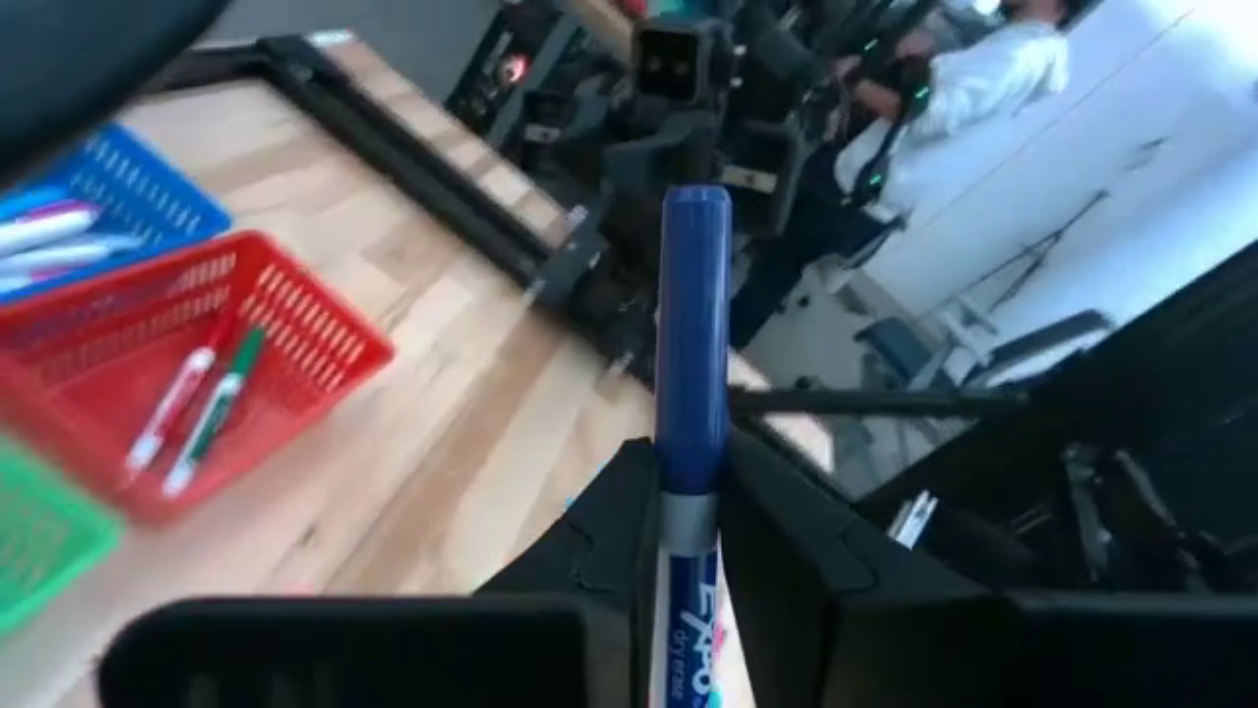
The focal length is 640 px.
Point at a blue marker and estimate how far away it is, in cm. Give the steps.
Pixel: (692, 351)
Edges: (656, 446), (723, 447)
Size in the image = √((723 − 656)² + (447 − 446)²) = 67 px
True size ≈ 1.0 cm
Distance from the camera = focal length × true size ÷ size in the image = 640 × 1.0 ÷ 67 = 9.6 cm
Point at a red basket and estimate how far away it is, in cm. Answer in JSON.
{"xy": [99, 341], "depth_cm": 31.3}
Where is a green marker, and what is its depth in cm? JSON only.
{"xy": [228, 386], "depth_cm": 34.7}
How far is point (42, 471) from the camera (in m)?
0.231
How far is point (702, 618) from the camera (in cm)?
9.8
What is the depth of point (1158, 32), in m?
3.203
